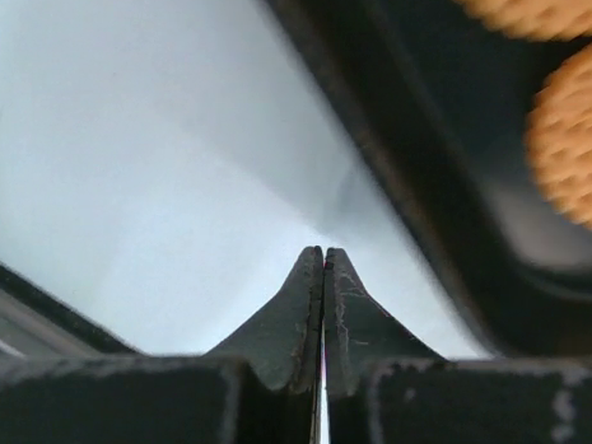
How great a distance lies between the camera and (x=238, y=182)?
0.159 meters

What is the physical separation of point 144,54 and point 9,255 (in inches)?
3.79

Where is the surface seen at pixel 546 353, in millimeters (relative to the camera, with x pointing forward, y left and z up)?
(143, -67, -35)

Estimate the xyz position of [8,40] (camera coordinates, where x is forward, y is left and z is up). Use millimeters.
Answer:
(156, 81, 51)

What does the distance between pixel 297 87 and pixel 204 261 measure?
2.62 inches

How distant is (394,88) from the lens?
0.133 m

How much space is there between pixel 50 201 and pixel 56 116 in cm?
3.1

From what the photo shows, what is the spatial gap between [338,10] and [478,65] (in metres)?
0.036

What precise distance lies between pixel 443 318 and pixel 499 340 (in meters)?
0.021

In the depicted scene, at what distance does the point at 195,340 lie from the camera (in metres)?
0.195

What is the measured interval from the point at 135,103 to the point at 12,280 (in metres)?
0.097

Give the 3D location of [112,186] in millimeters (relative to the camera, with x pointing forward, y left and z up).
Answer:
(171, 56, 11)

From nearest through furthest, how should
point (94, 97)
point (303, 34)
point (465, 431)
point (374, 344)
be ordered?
1. point (465, 431)
2. point (374, 344)
3. point (303, 34)
4. point (94, 97)

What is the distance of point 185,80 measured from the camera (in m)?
0.148

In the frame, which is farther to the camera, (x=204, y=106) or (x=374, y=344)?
(x=204, y=106)

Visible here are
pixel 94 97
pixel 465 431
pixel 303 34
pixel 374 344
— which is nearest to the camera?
pixel 465 431

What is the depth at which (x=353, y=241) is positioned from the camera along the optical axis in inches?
6.25

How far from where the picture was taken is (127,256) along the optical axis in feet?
0.602

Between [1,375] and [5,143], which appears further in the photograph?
[5,143]

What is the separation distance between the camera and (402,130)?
0.137m

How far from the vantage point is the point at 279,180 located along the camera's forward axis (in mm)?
155

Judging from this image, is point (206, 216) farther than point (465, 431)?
Yes

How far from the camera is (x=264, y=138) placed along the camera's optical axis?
15.0 centimetres
